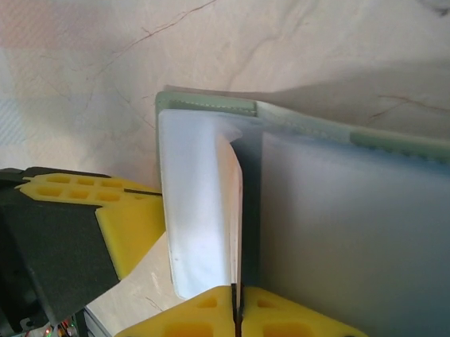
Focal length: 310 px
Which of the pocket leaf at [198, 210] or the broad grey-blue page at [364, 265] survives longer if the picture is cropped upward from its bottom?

the pocket leaf

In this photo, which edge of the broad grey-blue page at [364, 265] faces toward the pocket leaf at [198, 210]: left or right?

left

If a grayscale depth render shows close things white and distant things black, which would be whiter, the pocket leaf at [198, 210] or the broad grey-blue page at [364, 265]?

the broad grey-blue page

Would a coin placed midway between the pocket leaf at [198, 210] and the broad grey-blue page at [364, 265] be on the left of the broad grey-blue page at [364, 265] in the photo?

yes

